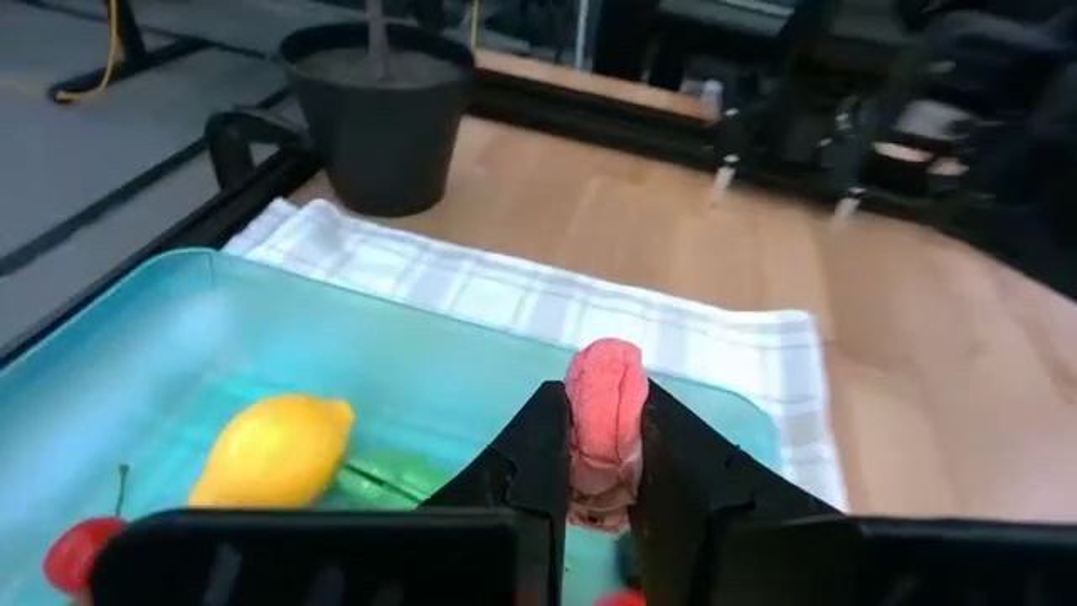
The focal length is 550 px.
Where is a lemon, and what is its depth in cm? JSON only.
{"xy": [275, 462], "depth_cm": 19.7}
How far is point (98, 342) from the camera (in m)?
0.205
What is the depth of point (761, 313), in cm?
33.8
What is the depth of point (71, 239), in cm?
151.1
